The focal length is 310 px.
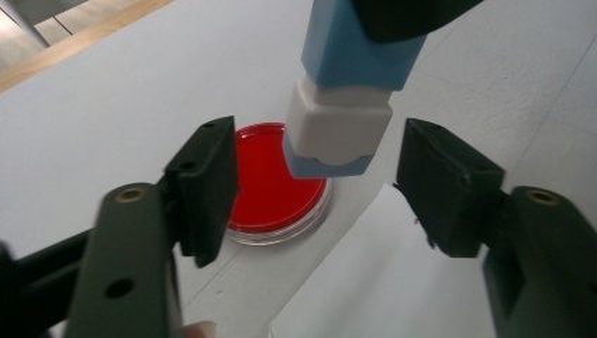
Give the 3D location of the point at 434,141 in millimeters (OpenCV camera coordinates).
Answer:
(37, -8, 83)

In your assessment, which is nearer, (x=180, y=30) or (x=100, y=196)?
(x=100, y=196)

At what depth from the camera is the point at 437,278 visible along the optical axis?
5.76 inches

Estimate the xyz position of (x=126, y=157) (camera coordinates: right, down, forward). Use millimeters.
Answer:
(-125, -9, 220)

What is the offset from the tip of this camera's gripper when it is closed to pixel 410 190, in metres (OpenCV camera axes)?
(0.030, 0.011, -0.013)

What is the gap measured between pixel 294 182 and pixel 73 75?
0.866 feet

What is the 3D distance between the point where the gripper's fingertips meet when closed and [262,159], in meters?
0.08

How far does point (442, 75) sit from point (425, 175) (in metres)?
0.18

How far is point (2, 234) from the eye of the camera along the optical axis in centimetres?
19.1

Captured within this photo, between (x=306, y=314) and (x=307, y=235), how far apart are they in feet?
0.13

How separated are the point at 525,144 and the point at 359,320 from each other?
148 millimetres

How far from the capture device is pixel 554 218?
0.206 feet

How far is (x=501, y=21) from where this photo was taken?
0.869 ft

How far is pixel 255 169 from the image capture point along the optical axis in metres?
0.18

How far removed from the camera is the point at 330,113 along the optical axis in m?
0.07

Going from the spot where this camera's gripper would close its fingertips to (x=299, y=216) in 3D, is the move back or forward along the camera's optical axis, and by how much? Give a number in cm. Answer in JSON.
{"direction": "forward", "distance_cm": 5.3}

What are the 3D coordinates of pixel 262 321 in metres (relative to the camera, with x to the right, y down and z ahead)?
(-0.017, 0.072, 0.144)

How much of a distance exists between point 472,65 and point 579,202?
0.12 metres

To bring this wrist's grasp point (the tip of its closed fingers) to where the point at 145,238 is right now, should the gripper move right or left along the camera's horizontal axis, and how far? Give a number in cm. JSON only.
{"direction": "left", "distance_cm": 3.5}

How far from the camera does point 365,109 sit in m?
0.08

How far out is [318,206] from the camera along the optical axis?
0.17 metres

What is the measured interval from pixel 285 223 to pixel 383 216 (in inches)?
2.17

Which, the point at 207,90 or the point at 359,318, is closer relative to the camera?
the point at 359,318

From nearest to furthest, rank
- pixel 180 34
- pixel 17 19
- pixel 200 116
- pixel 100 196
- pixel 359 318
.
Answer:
pixel 359 318
pixel 100 196
pixel 200 116
pixel 180 34
pixel 17 19

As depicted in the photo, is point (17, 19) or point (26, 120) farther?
point (17, 19)

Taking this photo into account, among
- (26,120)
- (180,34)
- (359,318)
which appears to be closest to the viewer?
(359,318)

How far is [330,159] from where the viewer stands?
0.284 feet
